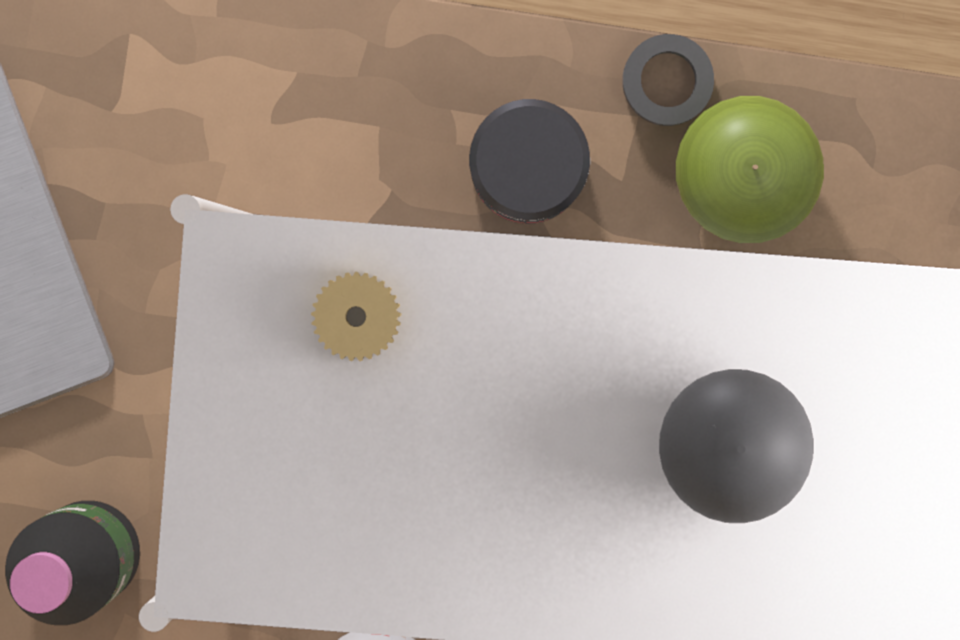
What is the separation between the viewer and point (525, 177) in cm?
202.9

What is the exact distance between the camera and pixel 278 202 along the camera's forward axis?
84.73 inches

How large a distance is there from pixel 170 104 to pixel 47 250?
0.360ft

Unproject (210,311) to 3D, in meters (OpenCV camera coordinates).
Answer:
(-0.118, -0.004, 1.643)

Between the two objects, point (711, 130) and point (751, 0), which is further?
point (751, 0)

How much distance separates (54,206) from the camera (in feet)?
7.037

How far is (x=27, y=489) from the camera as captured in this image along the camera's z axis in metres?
2.154

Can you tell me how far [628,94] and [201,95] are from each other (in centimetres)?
24.6

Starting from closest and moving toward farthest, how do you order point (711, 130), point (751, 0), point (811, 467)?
point (811, 467) → point (711, 130) → point (751, 0)

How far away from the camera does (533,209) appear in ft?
6.659

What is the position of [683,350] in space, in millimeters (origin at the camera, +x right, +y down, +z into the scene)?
(89, 13, 1642)

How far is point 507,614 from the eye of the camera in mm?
1643

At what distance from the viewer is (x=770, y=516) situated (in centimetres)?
164.2

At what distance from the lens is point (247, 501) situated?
1643 mm

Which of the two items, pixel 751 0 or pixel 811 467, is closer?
pixel 811 467

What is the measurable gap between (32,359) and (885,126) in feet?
1.666

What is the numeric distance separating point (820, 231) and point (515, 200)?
0.215 meters

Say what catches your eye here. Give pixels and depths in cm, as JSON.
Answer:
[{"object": "gear", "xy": [337, 321], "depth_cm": 162.8}, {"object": "can", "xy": [529, 161], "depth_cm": 202.9}]
